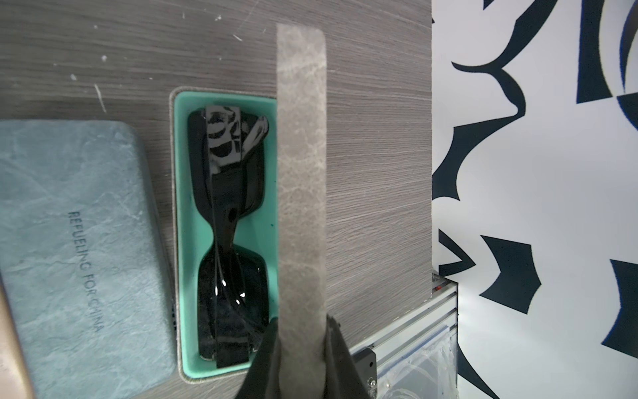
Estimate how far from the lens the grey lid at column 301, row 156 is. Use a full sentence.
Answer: Measured from the camera, the grey lid at column 301, row 156 is 66 millimeters away.
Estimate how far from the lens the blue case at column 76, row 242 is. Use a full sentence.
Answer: Measured from the camera, the blue case at column 76, row 242 is 120 millimeters away.
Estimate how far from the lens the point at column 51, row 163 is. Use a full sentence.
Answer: Measured from the camera, the point at column 51, row 163 is 113 millimeters away.
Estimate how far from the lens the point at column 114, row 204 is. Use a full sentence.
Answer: Measured from the camera, the point at column 114, row 204 is 126 millimeters away.
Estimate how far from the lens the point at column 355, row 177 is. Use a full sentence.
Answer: Measured from the camera, the point at column 355, row 177 is 254 millimeters away.
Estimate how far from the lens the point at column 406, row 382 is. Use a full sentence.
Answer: Measured from the camera, the point at column 406, row 382 is 329 millimeters away.
